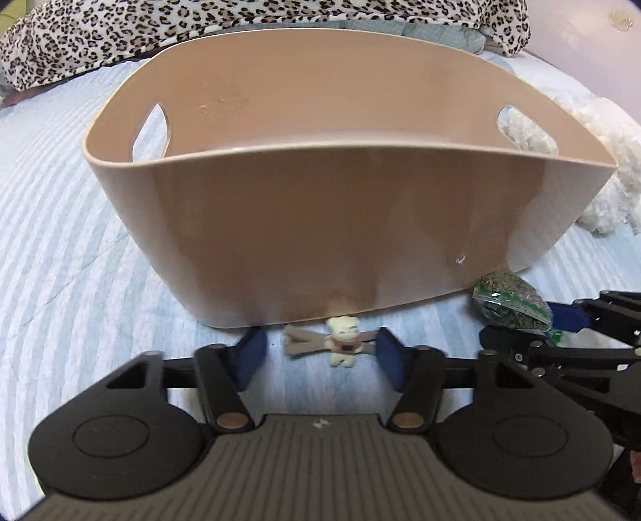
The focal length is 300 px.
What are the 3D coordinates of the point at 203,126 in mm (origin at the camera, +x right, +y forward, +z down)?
(-100, 220, -113)

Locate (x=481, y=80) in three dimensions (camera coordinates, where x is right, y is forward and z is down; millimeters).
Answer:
(156, 223, -176)

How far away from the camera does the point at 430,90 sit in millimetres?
244

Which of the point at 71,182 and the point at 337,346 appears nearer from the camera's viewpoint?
the point at 337,346

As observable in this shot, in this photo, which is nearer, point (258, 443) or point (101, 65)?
point (258, 443)

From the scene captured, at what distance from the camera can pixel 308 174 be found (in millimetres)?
72

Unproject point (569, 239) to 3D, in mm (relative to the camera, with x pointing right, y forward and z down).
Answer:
(260, 235, -23)

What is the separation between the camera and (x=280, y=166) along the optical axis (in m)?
0.07

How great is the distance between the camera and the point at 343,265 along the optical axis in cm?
11.3

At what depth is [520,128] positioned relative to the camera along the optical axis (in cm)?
20.7

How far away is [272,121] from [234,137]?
37mm

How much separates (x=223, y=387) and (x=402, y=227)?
0.07 meters

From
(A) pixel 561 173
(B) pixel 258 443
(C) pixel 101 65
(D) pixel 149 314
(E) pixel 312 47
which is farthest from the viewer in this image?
(C) pixel 101 65

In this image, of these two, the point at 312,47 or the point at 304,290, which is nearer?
the point at 304,290

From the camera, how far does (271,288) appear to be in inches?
4.63

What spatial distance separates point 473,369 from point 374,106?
0.812 feet

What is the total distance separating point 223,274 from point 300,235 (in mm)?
33

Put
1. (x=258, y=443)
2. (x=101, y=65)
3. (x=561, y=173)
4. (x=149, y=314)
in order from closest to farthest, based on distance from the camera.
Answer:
1. (x=258, y=443)
2. (x=561, y=173)
3. (x=149, y=314)
4. (x=101, y=65)

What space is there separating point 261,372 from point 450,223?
11.2 centimetres

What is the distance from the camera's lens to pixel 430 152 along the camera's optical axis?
0.234 ft

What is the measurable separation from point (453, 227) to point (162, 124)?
32.1 cm

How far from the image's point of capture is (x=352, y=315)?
16.5cm

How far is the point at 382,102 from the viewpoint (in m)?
0.25
